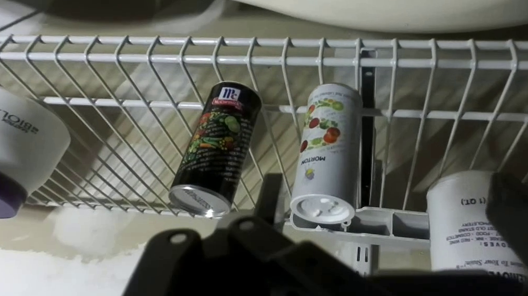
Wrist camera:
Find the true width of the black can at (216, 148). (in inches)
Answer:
About 1.5 in, judging by the image.
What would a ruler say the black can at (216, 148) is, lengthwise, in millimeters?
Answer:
About 98 mm, I think.
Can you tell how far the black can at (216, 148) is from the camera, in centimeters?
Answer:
24.9 cm, roughly.
